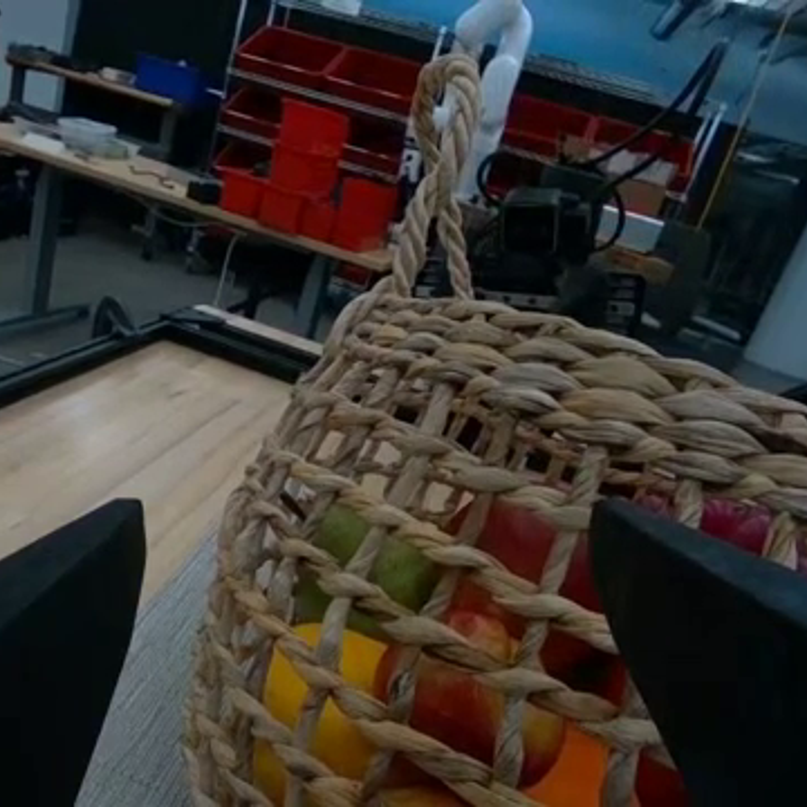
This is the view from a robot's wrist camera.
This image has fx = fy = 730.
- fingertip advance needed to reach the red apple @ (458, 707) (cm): 3.9
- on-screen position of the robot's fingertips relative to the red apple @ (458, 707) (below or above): above
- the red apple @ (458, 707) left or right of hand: right
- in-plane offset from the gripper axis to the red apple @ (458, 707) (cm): right 2.4 and down 6.8
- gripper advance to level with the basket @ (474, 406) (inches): 3.6
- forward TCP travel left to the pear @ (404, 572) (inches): 2.6
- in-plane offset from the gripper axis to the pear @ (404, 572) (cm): right 1.3 and down 4.8
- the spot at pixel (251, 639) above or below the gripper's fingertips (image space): below
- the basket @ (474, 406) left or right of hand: right
